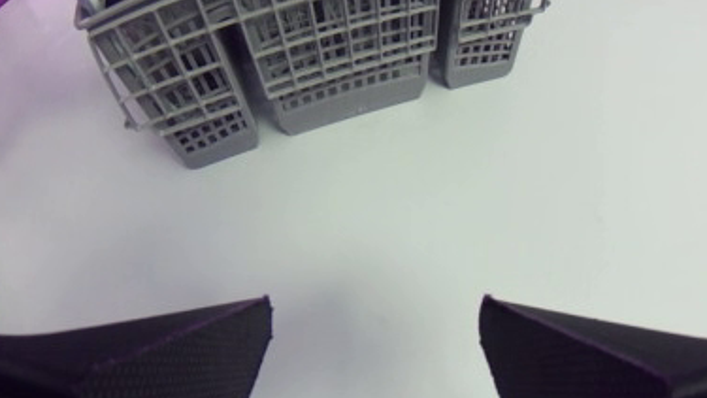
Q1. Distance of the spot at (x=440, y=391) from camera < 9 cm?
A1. no

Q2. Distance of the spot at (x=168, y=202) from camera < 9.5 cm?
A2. no

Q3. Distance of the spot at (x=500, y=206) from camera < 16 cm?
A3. no

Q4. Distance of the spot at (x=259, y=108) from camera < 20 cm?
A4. no

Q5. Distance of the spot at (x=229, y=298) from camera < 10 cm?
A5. no

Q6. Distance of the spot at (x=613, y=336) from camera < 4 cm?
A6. no

